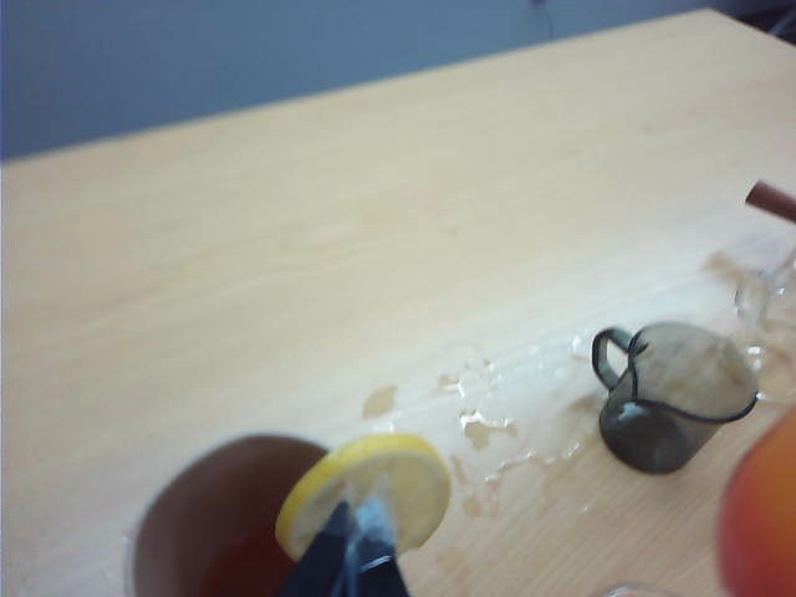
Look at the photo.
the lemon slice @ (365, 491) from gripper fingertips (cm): 8
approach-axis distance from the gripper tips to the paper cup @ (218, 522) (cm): 7
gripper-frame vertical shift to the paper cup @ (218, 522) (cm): 9 down
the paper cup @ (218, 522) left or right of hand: left
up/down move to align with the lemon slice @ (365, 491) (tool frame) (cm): 6 down
